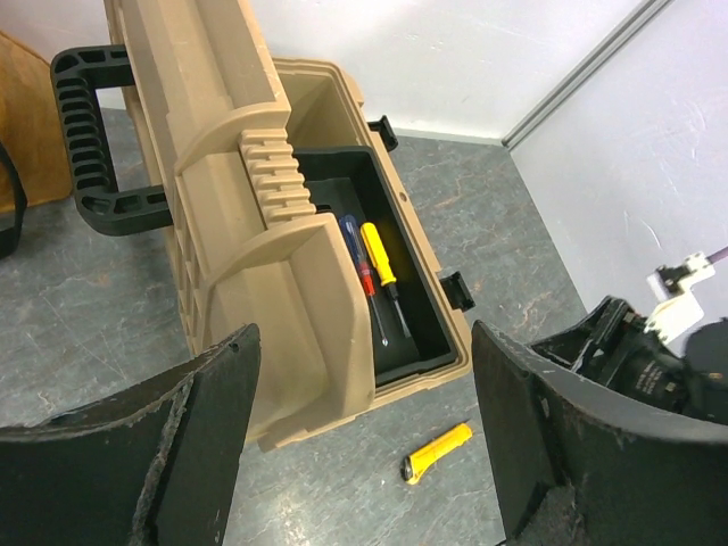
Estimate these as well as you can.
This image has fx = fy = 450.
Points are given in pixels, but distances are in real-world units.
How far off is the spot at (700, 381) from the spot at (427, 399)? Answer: 37.8 cm
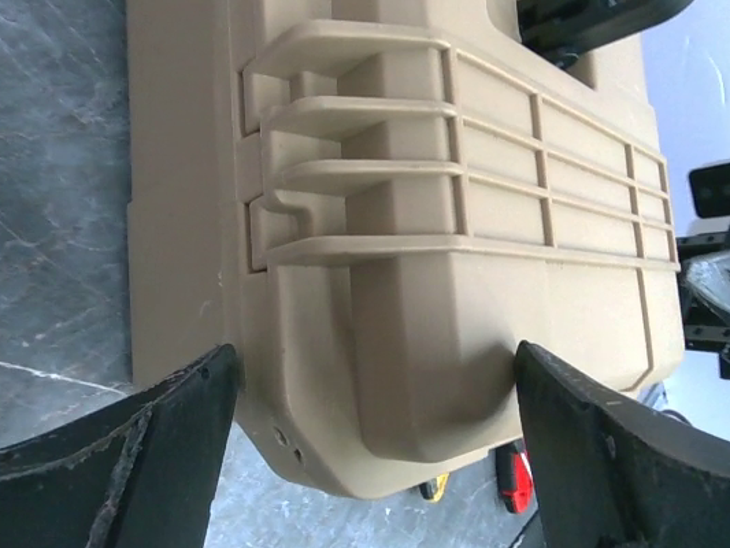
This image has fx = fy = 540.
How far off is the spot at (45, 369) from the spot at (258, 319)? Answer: 17.6 cm
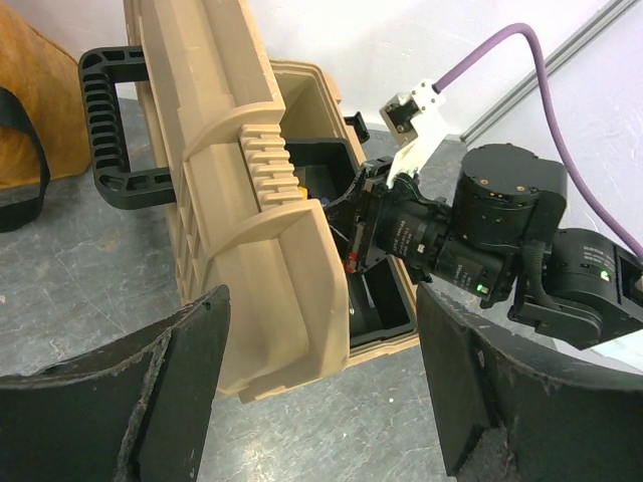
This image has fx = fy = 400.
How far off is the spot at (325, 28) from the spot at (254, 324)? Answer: 62.7 cm
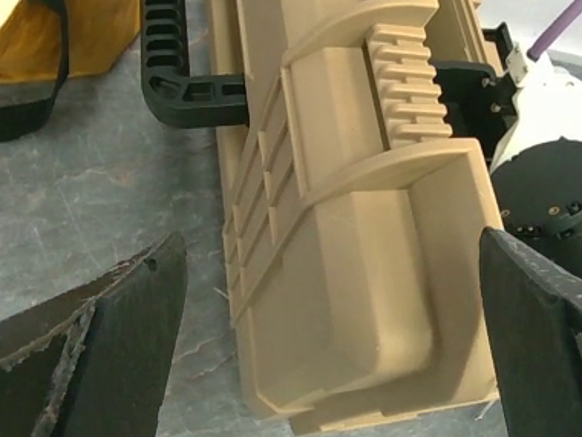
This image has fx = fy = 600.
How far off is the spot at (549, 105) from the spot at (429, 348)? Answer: 20.2 cm
